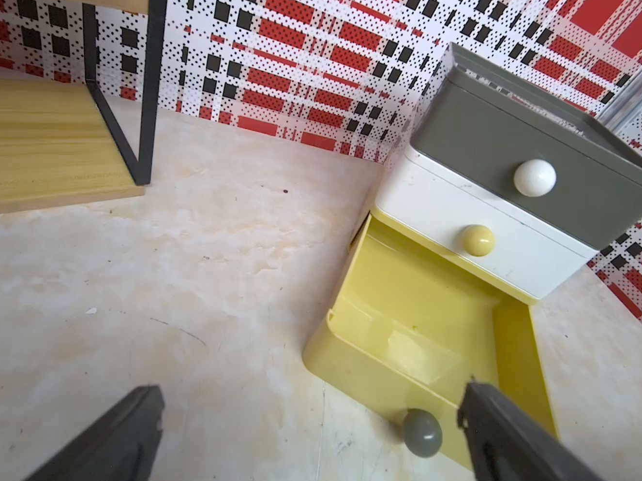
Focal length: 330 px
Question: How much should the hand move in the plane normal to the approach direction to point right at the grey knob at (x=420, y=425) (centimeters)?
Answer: 7.9 cm to the right; 14.4 cm down

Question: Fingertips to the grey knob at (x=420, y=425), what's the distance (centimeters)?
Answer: 18.4 cm

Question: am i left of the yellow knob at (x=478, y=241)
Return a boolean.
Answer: true

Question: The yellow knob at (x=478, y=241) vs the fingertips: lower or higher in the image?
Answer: higher

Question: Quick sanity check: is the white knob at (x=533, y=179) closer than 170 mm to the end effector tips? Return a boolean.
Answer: false

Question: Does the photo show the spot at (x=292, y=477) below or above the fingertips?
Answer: below

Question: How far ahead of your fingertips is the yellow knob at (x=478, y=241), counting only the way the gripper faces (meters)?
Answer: 0.197 m

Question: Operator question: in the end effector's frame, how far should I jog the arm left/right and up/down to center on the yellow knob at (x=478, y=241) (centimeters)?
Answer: 15.5 cm to the right; 6.7 cm down

